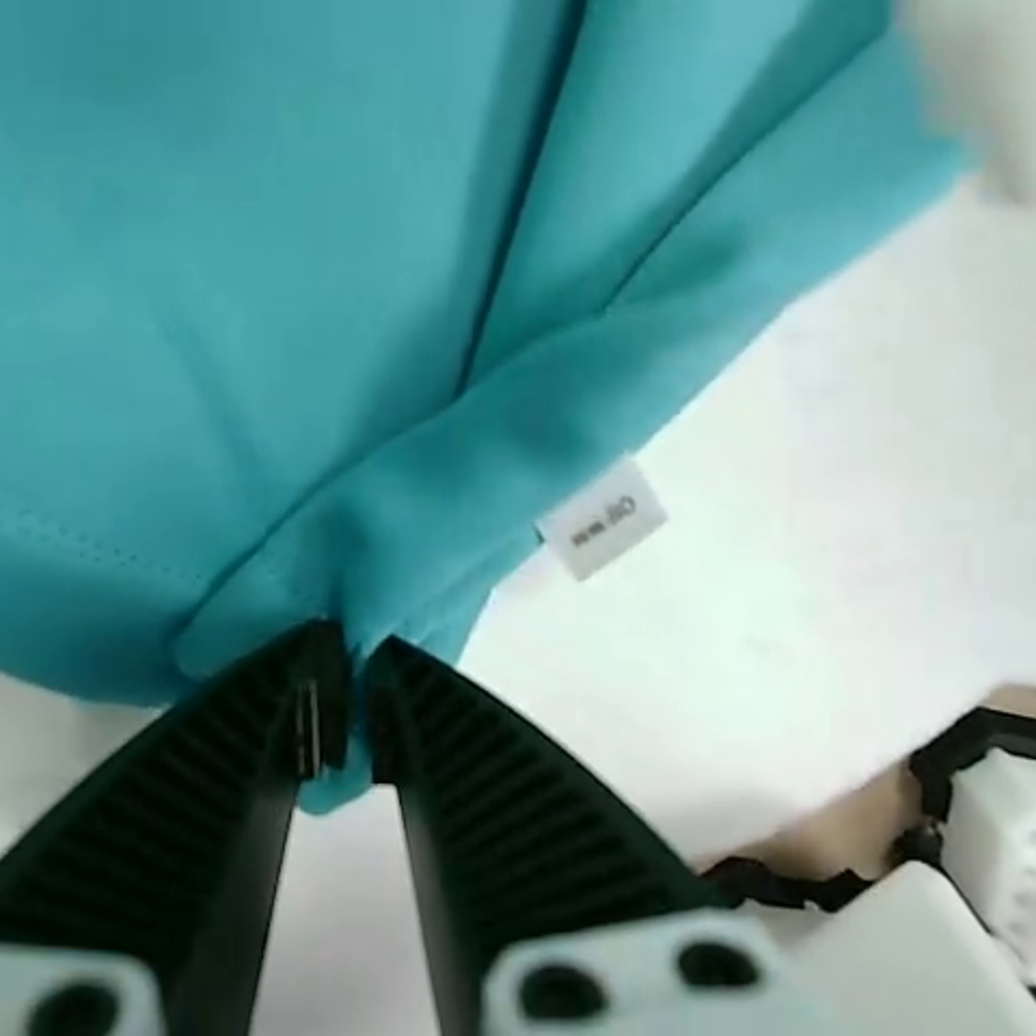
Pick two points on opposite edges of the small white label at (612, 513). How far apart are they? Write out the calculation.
Physical span ≈ 1.7 cm
Edges: (556, 556), (649, 486)
Span in the image = √((649 − 556)² + (556 − 486)²) = 116 px
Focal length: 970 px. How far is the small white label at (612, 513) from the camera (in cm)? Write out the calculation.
Distance from the camera = focal length × physical span ÷ span in the image = 970 × 1.7 ÷ 116 = 14.2 cm
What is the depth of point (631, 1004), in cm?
7.1
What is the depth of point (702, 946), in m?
0.077
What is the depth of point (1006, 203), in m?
0.133
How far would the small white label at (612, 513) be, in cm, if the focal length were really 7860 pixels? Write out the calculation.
Distance from the camera = focal length × physical span ÷ span in the image = 7860 × 1.7 ÷ 116 = 115.2 cm
